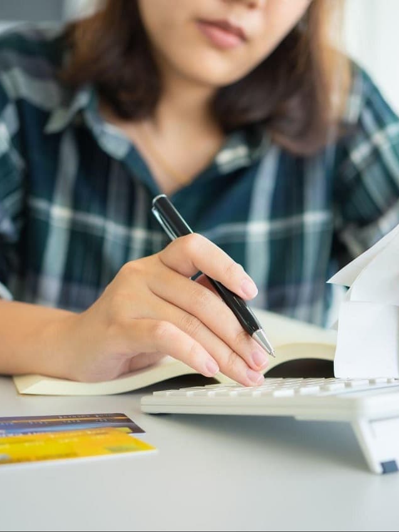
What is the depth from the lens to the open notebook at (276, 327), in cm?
72.7
